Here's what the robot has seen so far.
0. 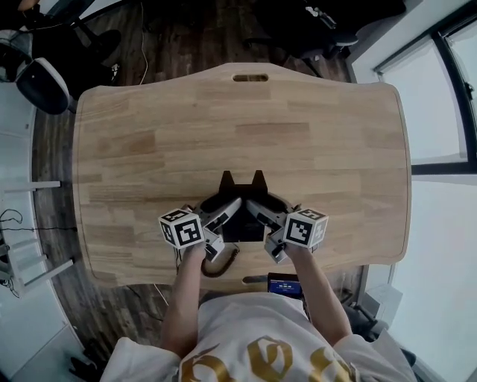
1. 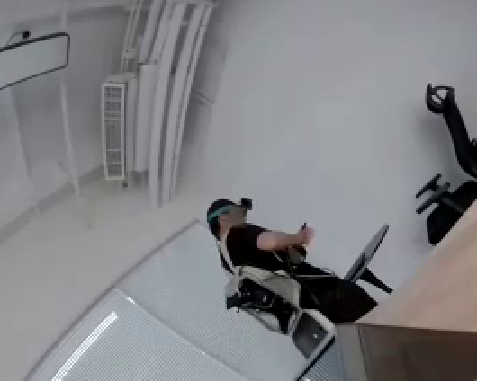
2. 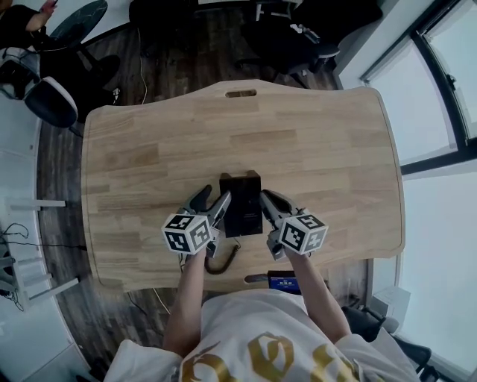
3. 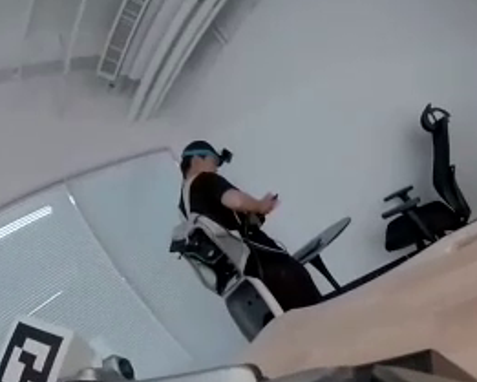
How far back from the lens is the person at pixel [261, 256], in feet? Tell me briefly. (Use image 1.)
4.5 feet from the camera.
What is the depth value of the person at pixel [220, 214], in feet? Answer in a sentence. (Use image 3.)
Its depth is about 4.5 feet.
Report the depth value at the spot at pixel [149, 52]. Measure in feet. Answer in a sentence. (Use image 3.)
It's roughly 8.0 feet from the lens.
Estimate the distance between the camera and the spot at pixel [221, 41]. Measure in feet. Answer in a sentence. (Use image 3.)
That's 8.5 feet.
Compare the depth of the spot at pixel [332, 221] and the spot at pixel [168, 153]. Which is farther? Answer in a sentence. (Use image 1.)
The spot at pixel [168, 153] is deeper.
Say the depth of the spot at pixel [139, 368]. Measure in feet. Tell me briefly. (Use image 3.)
Roughly 6.2 feet from the viewpoint.
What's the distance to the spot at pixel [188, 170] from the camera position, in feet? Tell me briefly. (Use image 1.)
About 10.8 feet from the camera.
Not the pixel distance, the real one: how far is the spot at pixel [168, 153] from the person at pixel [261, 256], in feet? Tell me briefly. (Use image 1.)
Around 5.8 feet, point to point.
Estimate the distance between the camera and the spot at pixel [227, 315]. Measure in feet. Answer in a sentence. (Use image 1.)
The depth is 7.7 feet.
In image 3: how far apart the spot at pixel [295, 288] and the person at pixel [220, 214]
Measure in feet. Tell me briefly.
~1.7 feet
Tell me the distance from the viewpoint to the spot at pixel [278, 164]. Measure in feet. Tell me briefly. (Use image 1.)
Around 8.2 feet.
